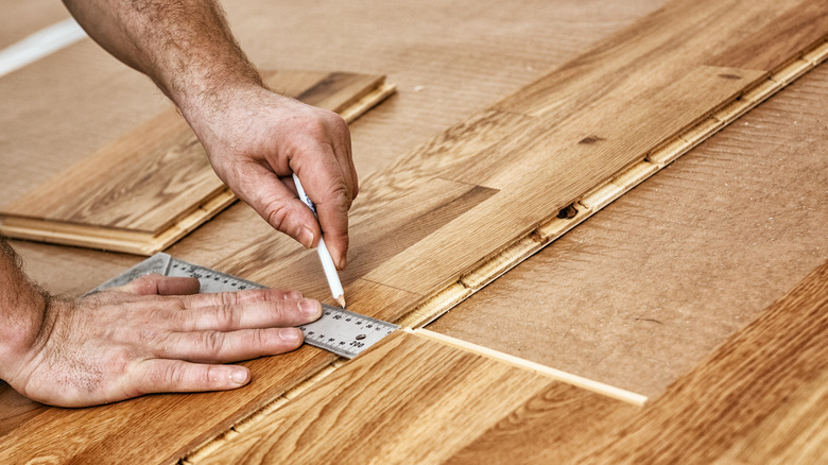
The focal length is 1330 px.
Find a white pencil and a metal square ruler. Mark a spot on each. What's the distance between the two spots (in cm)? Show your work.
White pencil: pixel (323, 251), depth ≈ 100.9 cm
Metal square ruler: pixel (316, 333), depth ≈ 98.5 cm
Difference across the image ≈ 6.1 cm
Depth difference = 100.9 - 98.5 = 2.4 cm
Distance = sqrt(difference across the image^2 + depth difference^2) = sqrt(6.1^2 + 2.4^2) = 6.6 cm
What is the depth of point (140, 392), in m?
0.957
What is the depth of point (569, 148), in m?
1.158
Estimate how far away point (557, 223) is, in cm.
105.0
